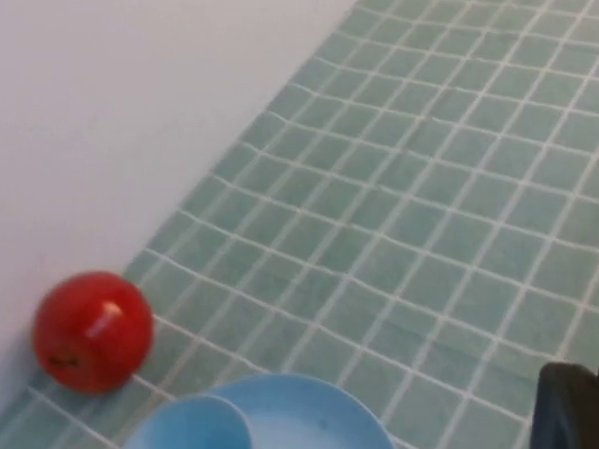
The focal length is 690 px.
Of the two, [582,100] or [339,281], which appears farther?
[582,100]

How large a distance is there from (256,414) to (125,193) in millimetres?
211

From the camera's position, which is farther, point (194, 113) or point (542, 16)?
point (542, 16)

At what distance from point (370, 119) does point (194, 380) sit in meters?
0.309

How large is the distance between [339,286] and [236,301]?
82 mm

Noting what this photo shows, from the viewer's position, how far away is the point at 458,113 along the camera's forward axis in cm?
64.3

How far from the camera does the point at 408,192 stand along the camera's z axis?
0.583 meters

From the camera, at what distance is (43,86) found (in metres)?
0.469

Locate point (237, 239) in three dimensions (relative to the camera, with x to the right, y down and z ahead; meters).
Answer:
(-0.053, 0.013, 0.589)

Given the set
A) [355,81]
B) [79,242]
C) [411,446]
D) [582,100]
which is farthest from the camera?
[355,81]

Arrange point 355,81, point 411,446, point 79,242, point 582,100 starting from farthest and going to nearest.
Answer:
1. point 355,81
2. point 582,100
3. point 79,242
4. point 411,446

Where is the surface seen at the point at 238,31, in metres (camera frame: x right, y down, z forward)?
(-0.054, -0.172, 0.622)

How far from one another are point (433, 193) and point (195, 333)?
0.226 m

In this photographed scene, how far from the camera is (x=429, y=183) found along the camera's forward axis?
585mm

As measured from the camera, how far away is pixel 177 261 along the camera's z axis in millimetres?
585

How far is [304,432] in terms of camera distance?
0.438 metres

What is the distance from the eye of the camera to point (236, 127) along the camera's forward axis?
2.137ft

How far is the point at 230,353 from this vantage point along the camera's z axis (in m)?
0.505

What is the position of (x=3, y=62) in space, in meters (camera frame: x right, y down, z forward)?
(-0.183, -0.100, 0.441)

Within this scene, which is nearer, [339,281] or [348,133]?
[339,281]

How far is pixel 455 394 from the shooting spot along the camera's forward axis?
437 mm

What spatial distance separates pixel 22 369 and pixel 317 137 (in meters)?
0.328

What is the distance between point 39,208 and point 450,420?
0.311 m
